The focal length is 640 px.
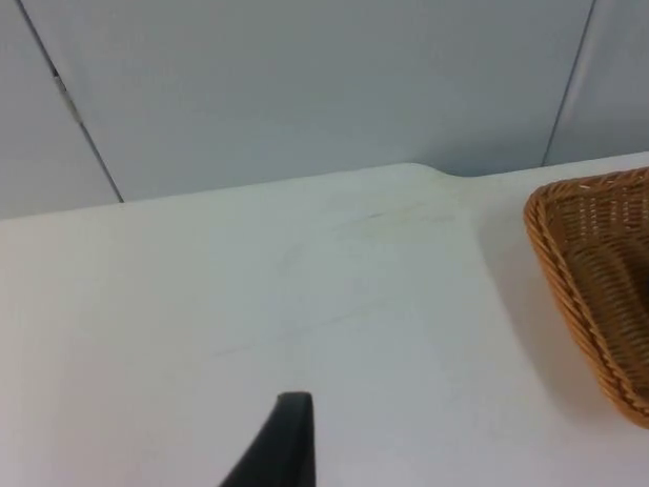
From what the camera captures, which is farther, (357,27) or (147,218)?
(147,218)

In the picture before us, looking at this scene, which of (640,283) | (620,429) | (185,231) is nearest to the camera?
(620,429)

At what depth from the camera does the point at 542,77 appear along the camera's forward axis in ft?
1.782

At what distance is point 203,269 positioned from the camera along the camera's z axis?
1.761ft

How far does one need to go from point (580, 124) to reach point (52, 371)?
500 mm

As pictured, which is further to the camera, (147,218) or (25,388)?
(147,218)

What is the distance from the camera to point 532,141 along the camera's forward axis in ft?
1.996

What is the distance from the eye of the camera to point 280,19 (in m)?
0.453

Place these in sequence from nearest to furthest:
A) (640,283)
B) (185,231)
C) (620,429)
1. (620,429)
2. (640,283)
3. (185,231)

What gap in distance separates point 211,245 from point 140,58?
16.4 centimetres

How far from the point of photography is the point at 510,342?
0.481 metres

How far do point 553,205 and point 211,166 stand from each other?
0.284 metres

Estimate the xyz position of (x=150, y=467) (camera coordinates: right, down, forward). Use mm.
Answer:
(-118, 152, 439)

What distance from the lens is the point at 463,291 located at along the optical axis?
51.0 cm

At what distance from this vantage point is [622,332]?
1.539 feet

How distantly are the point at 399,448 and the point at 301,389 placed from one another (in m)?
0.081

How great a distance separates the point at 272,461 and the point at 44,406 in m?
0.420

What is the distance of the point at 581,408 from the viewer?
0.449 m

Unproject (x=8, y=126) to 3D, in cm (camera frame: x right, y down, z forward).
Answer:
(-23.6, -8.7, 49.1)

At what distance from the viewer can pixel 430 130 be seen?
0.573m

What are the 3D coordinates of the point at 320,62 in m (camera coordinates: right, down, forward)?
(-0.003, -0.136, 0.490)

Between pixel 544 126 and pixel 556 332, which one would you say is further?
pixel 544 126

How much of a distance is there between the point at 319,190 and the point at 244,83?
12.7 centimetres
